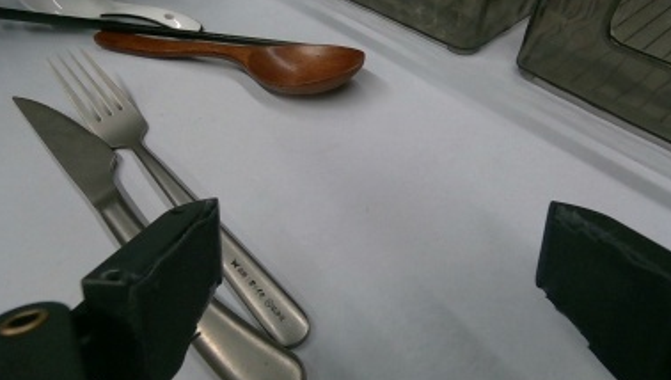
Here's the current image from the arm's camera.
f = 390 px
### Where along the depth axis is the spot at (556, 63), counting from the camera?
17.8 cm

### How far away does the spot at (615, 269) sit from the point where this was shot?
6.7 cm

### what is distance between the spot at (556, 63) and the spot at (414, 114)
7.0 cm

### Report the point-to-point distance between the spot at (407, 166) and the spot at (615, 269).
10.3 cm

### Distance from the spot at (577, 343) to the spot at (107, 361)?
12.3 cm

### What's the camera depth reading for the spot at (487, 47)?
21.4 cm

### Which is the more faraway one, the spot at (414, 114) or the spot at (107, 361)?
the spot at (414, 114)

### Please tell me the depth of the spot at (407, 166) as seen from the camera.
16.5 cm

